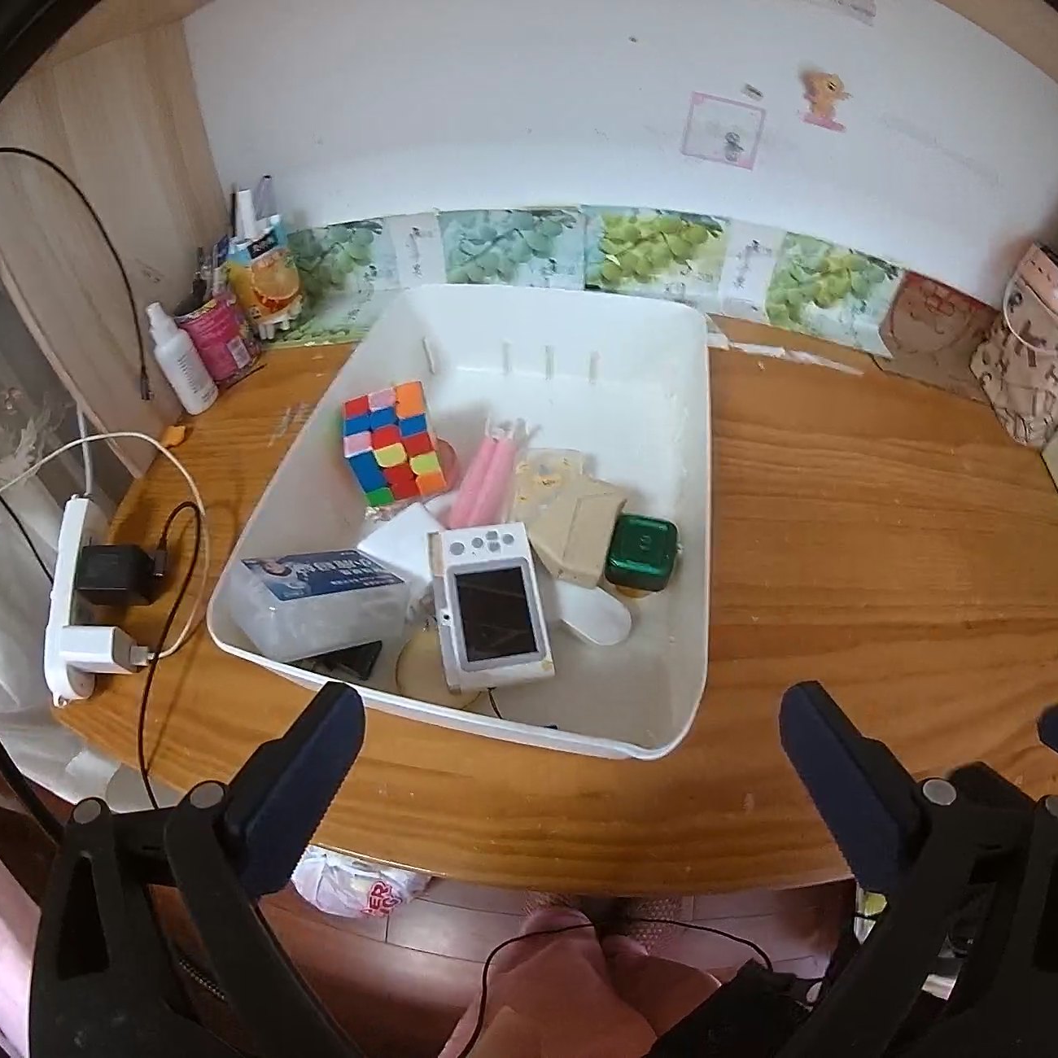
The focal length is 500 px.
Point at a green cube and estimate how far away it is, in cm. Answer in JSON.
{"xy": [644, 553], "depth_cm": 28.0}
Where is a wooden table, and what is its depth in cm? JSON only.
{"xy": [889, 570], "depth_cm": 32.5}
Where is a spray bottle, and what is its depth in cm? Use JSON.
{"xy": [178, 357], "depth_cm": 36.1}
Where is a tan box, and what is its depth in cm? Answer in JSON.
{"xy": [582, 521], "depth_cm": 28.2}
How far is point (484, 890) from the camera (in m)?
0.796
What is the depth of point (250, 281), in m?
0.402
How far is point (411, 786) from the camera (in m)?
0.250
